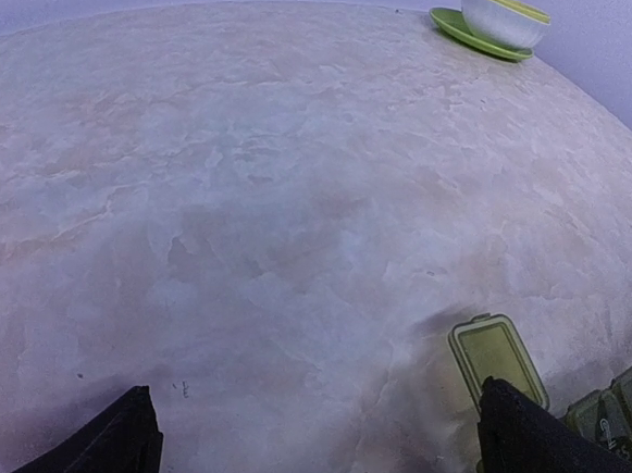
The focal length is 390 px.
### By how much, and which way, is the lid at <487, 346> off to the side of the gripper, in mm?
57 right

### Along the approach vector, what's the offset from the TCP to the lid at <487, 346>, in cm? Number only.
2.2

